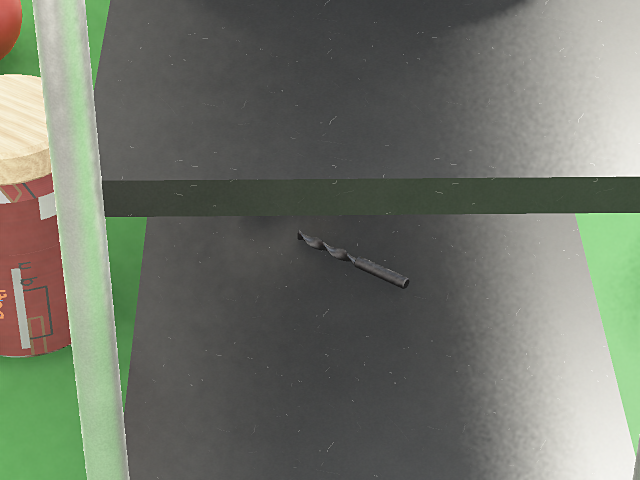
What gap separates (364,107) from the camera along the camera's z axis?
0.523 m

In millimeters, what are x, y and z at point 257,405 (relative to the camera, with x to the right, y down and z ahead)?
(-24, 63, 620)

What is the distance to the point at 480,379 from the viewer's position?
63.3cm

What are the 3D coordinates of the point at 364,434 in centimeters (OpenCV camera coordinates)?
(1.7, 7.3, 60.7)

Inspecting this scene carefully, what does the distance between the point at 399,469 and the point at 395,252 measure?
132 millimetres

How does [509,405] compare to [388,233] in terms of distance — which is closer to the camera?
[509,405]

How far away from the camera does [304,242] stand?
2.312ft

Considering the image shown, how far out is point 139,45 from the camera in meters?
0.555

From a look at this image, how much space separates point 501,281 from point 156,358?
15.0cm

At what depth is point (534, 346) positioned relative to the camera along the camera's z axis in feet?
2.128

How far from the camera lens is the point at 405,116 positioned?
51.9 cm

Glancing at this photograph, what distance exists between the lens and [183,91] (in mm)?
531

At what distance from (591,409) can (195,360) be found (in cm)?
15.5

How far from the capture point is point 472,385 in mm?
630

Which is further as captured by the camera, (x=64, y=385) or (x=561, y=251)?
(x=561, y=251)

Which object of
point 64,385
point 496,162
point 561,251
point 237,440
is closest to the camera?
point 496,162

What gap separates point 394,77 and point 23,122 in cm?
16.0

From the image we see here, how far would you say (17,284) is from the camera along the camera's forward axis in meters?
0.633

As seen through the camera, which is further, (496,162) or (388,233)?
(388,233)

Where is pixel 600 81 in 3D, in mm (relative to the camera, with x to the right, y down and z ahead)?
(93, -52, 537)

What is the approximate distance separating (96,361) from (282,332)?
145mm

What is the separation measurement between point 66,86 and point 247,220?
0.860 feet

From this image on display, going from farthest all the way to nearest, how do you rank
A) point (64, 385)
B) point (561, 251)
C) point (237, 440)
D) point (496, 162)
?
1. point (561, 251)
2. point (64, 385)
3. point (237, 440)
4. point (496, 162)
